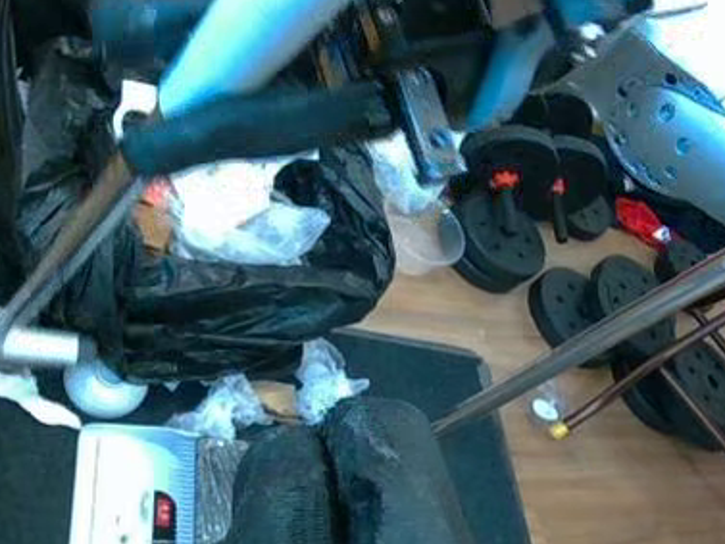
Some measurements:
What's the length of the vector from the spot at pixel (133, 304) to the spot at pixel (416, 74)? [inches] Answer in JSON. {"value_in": 24.5}
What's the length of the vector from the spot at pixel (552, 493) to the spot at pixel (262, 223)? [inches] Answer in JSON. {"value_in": 26.0}
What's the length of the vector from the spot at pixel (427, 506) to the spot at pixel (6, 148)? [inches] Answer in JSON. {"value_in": 30.8}
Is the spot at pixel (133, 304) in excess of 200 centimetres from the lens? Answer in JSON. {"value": false}
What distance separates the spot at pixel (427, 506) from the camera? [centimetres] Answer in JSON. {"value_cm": 7.2}
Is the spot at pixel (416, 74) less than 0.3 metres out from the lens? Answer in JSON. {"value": true}
